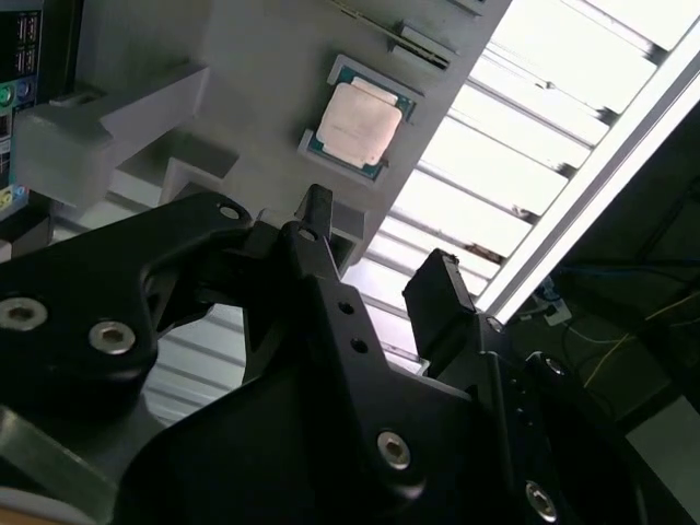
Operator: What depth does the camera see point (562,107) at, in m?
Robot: 0.27
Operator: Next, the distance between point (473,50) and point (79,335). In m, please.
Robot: 0.25
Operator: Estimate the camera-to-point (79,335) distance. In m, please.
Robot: 0.06
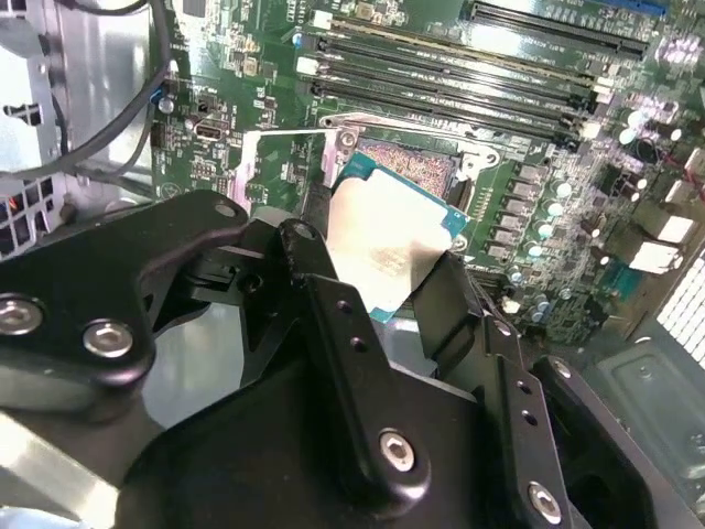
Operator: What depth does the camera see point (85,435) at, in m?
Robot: 0.06
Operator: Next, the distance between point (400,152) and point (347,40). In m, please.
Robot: 0.06
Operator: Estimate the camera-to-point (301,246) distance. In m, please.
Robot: 0.11
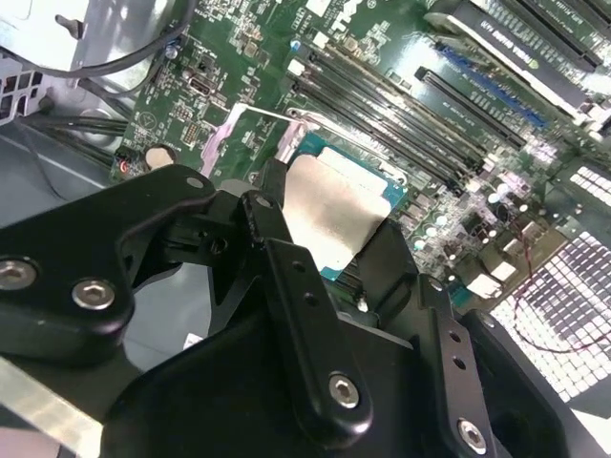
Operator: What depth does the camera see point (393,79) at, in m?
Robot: 0.25
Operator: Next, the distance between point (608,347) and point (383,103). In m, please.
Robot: 0.20
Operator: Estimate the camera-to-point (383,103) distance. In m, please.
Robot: 0.26
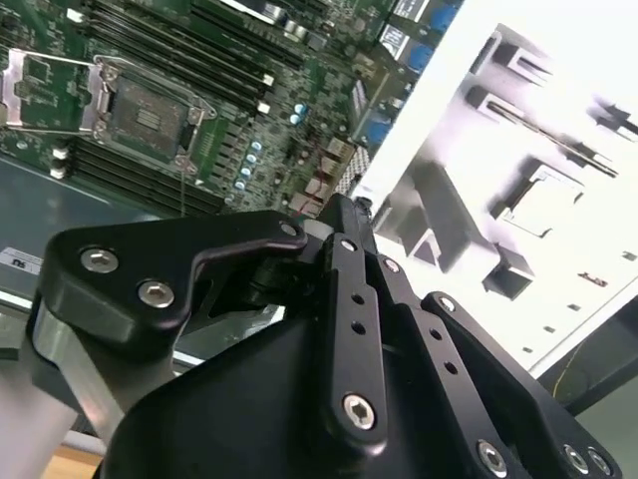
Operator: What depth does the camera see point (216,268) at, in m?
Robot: 0.09
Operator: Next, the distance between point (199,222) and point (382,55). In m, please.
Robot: 0.20
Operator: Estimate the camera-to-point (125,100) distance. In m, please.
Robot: 0.32
